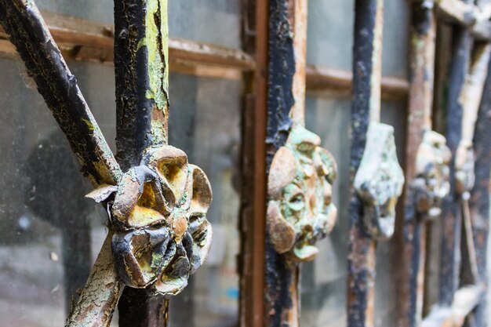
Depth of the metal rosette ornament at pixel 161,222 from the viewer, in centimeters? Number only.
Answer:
52.4
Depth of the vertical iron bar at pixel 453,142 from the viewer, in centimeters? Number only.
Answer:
90.5
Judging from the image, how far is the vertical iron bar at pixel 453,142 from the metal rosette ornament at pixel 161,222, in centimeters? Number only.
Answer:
45.7
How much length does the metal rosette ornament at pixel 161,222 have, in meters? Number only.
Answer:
0.082
